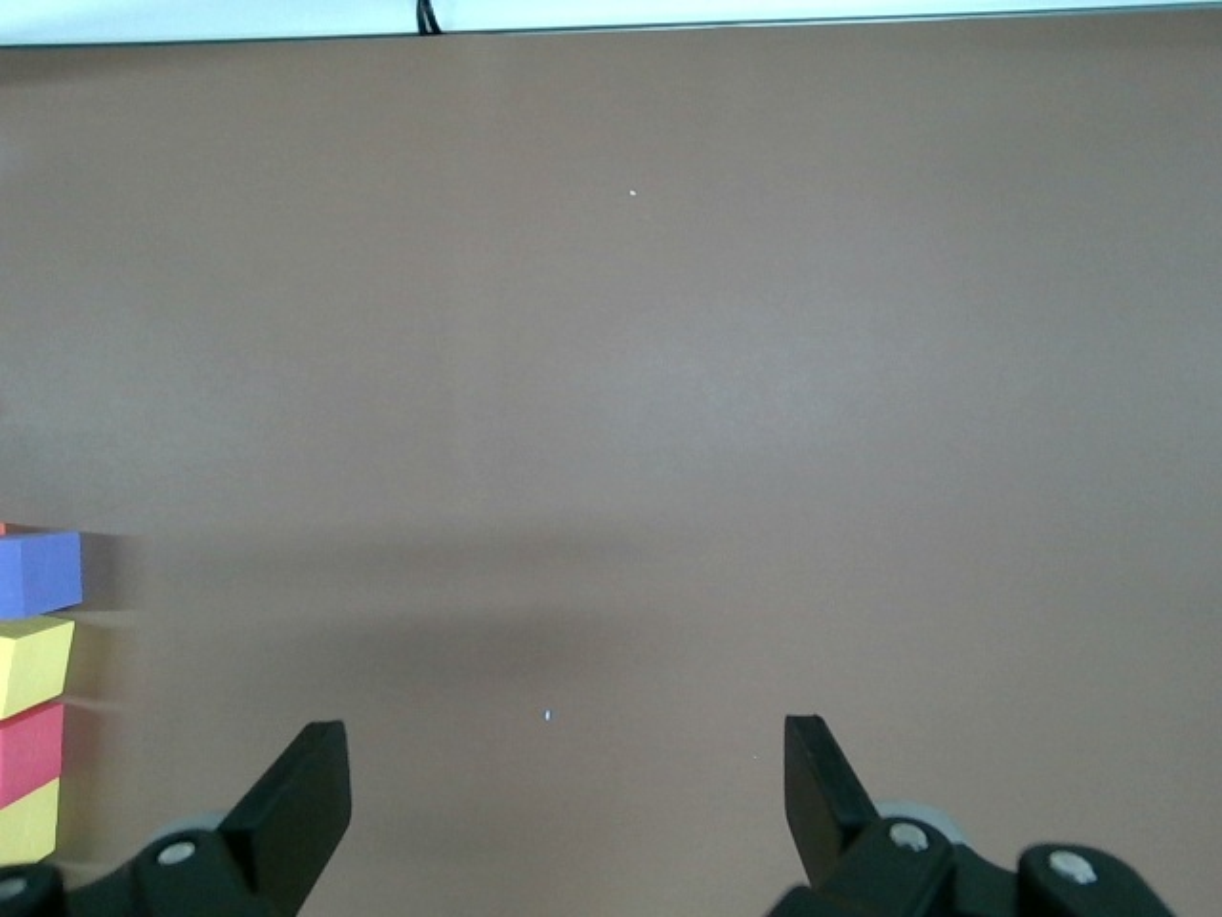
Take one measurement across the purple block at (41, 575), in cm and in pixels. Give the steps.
True span ≈ 6.1 cm
Endpoints: (41, 533), (41, 612)
Span in pixels = 612 - 533 = 79 px
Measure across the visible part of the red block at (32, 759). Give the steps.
True span ≈ 6.6 cm
Endpoints: (32, 709), (32, 791)
Span in pixels = 791 - 709 = 82 px
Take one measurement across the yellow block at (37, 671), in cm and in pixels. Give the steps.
True span ≈ 6.9 cm
Endpoints: (37, 616), (37, 703)
Span in pixels = 703 - 616 = 87 px
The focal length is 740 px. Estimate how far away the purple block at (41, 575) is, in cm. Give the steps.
Depth = focal length · true span / span in pixels = 740 · 6.1 / 79 = 57.1 cm
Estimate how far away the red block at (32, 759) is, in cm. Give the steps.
Depth = focal length · true span / span in pixels = 740 · 6.6 / 82 = 59.6 cm
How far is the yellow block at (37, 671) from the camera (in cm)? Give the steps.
Depth = focal length · true span / span in pixels = 740 · 6.9 / 87 = 58.7 cm
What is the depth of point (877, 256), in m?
0.59
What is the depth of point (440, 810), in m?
0.61
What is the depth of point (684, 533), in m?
0.60
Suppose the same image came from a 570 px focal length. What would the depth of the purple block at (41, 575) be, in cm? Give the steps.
Depth = focal length · true span / span in pixels = 570 · 6.1 / 79 = 44.0 cm
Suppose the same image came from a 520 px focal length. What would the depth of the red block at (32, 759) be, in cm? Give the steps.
Depth = focal length · true span / span in pixels = 520 · 6.6 / 82 = 41.9 cm
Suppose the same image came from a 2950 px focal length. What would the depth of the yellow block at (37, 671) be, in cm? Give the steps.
Depth = focal length · true span / span in pixels = 2950 · 6.9 / 87 = 234.0 cm
